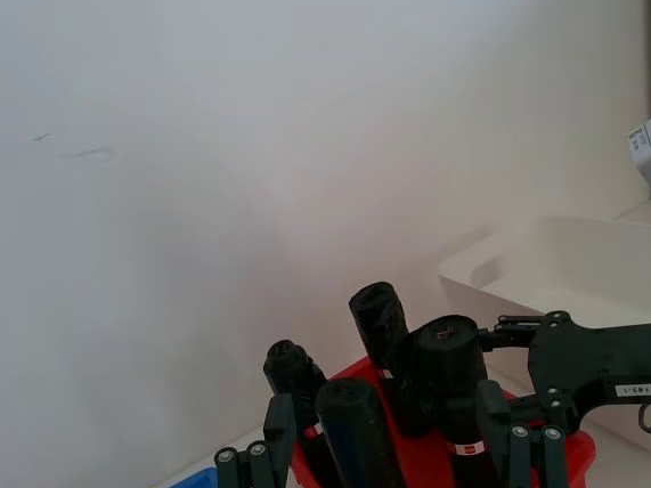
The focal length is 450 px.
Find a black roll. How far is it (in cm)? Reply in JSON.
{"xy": [350, 412], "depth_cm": 26.6}
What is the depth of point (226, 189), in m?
0.475
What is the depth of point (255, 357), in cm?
51.9
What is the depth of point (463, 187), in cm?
62.5
